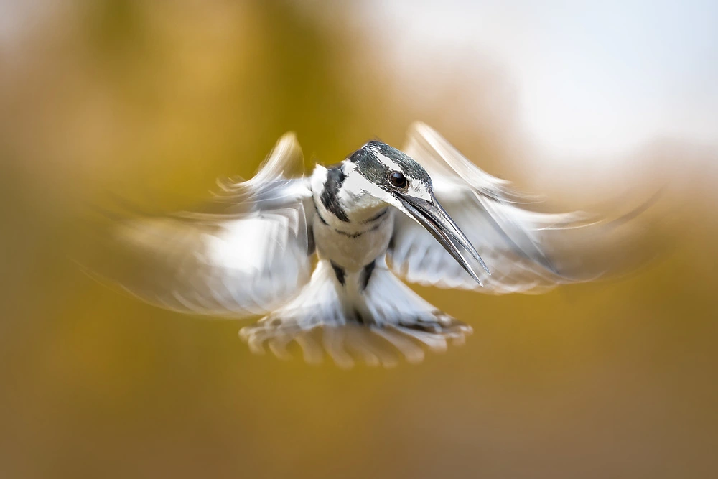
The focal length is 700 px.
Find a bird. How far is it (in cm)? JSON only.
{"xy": [353, 250], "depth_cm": 54.3}
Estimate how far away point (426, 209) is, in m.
0.445
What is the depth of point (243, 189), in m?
0.483
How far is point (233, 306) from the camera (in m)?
0.528
